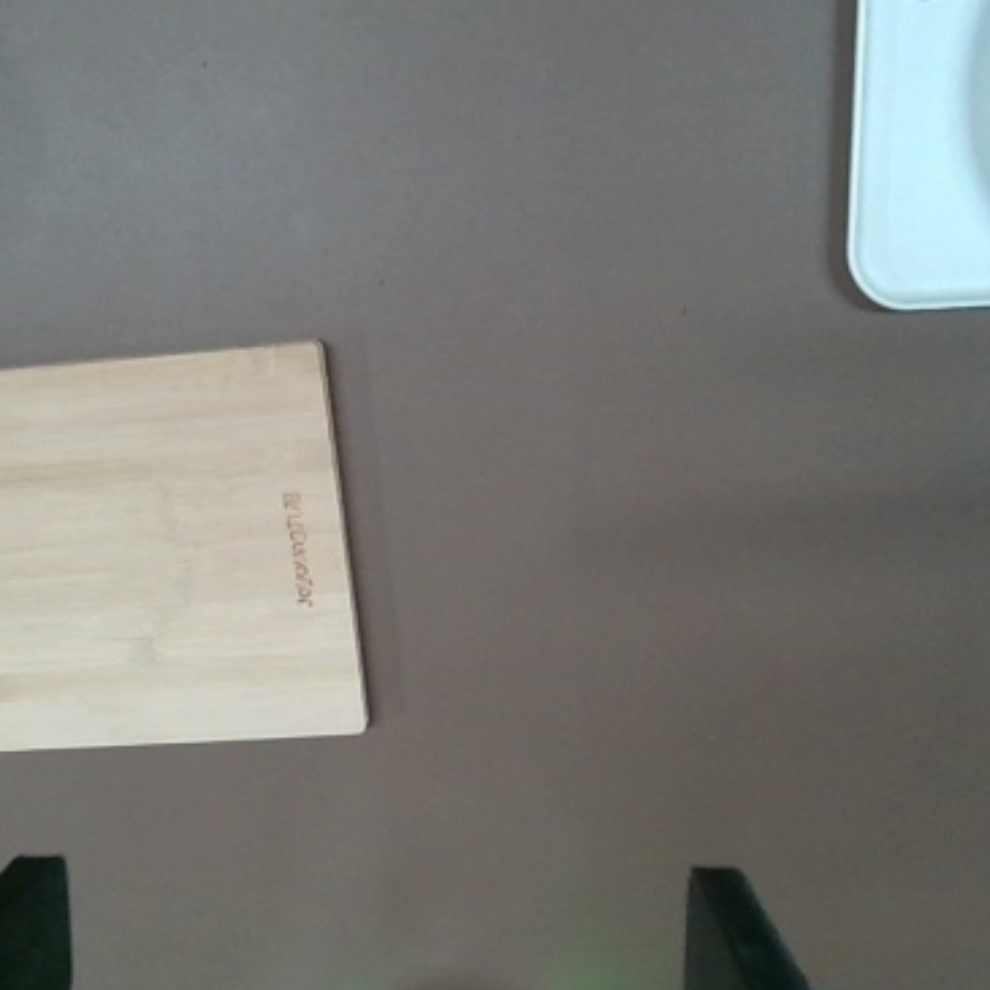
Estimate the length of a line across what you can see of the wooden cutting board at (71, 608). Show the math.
True size ≈ 23.7 cm
Endpoints: (50, 366), (83, 744)
Apparent size = sqrt((83 - 50)^2 + (744 - 366)^2) = 379 px
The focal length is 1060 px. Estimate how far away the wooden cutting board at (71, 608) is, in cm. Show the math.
Depth = focal length * true size / apparent size = 1060 * 23.7 / 379 = 66.3 cm
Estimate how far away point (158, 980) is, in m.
0.723
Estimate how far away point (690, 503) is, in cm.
60.8
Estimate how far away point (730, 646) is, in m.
0.630
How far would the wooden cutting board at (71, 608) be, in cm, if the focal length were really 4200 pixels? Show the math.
Depth = focal length * true size / apparent size = 4200 * 23.7 / 379 = 262.6 cm
